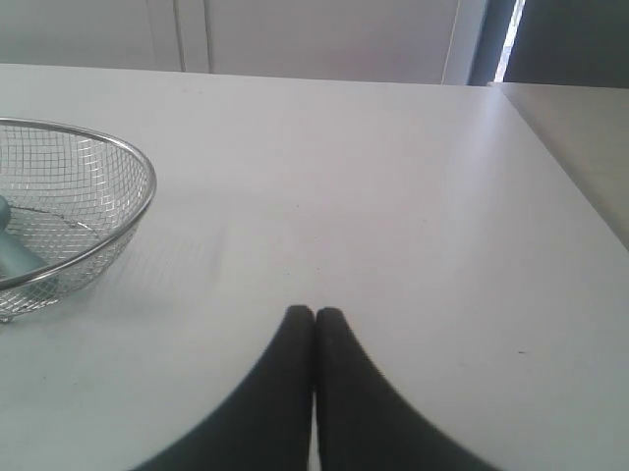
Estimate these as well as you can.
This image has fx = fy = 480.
In this picture, how far from the camera is the point seen at x=18, y=257?

roughly 35.7 centimeters

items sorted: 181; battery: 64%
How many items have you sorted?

181 items

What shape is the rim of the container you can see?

Round, as far as visible.

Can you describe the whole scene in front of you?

I see a mostly bare, pale tabletop with a wire mesh basket at the left edge, partly out of view, holding something blue-green. The dark tips of my gripper reach in from the bottom of the view. Behind the table there are light grey panels.

Point x=52, y=27 is how far from the camera?

roughly 96.4 centimeters

How far away does point x=159, y=215 sit from the point where this was shot?

roughly 41.9 centimeters

Work out how far point x=465, y=311 is from the camera's viewpoint.

roughly 33.9 centimeters

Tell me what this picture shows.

It shows a pale, nearly empty table with a metal mesh basket partly visible on the left and a dark gripper at the bottom.

